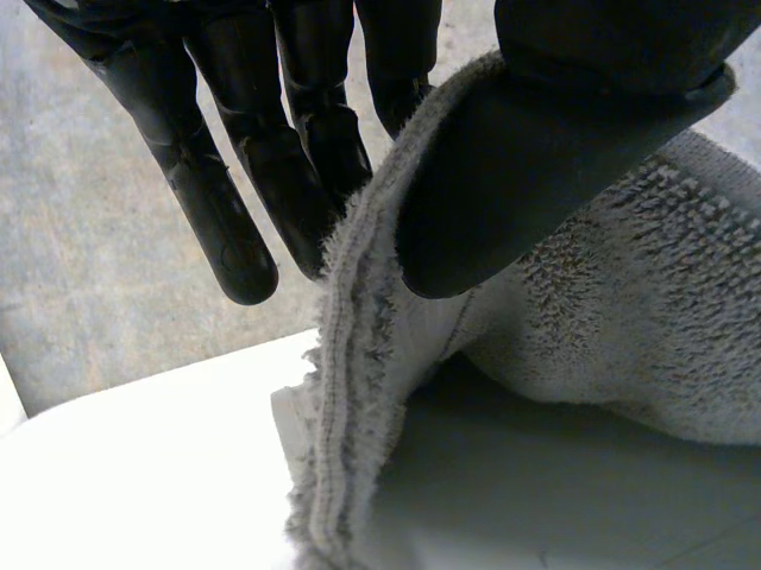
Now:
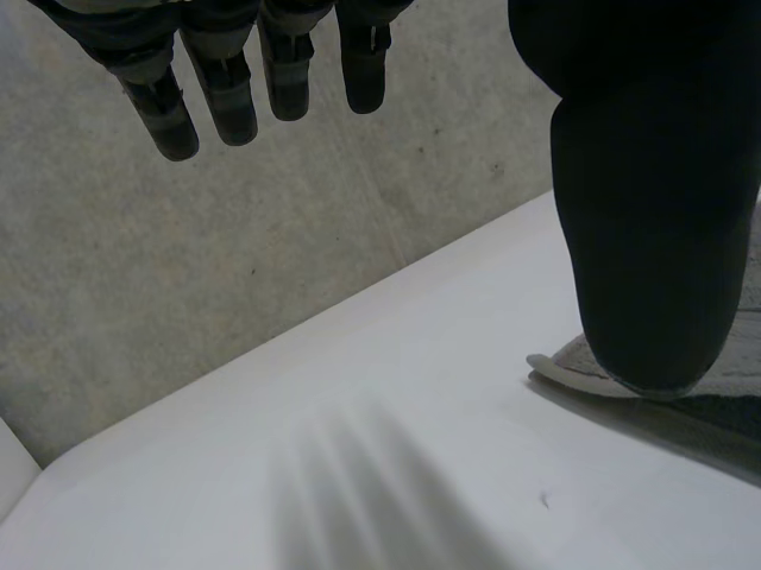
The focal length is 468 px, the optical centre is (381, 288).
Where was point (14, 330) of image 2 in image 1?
[36, 275]
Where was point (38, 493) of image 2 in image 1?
[18, 440]
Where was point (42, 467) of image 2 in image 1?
[28, 416]
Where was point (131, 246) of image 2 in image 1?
[167, 217]
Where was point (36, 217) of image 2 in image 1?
[84, 171]
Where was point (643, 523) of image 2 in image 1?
out of view
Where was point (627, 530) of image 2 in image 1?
out of view
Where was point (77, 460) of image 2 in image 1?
[64, 416]
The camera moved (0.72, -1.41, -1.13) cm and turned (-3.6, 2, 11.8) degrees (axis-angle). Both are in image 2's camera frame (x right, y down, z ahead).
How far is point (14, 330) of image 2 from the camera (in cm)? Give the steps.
Match in image 1: (36, 275)
Lens distortion: small
With the camera's turn undone = (36, 275) rotated by (3.6, -2, -11.8) degrees = (12, 319)
Parallax in y = 319 - 330 = -11 px
Pixels from centre = 319 - 288 = 31 px
Depth = (focal length * move down - pixels from centre * move ahead) / parallax = (468 * (-1.41) - 31 * (-1.13)) / (-11) = (-659.88 - (-35.03)) / (-11) = -624.85 / (-11) = 56.8 cm
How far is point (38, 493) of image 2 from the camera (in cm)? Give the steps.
Match in image 1: (18, 440)
Lens distortion: small
With the camera's turn undone = (18, 440) rotated by (3.6, -2, -11.8) degrees = (37, 484)
Parallax in y = 484 - 493 = -9 px, too small to triangulate
Depth ~ 50.9 cm
